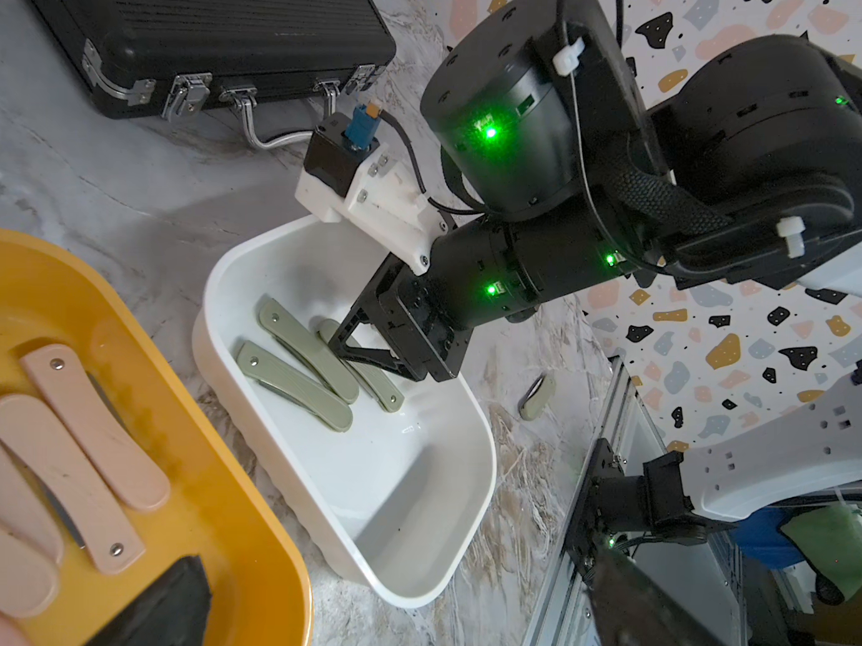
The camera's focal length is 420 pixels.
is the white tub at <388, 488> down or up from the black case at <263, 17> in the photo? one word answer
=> down
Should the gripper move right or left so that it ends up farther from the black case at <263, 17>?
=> right
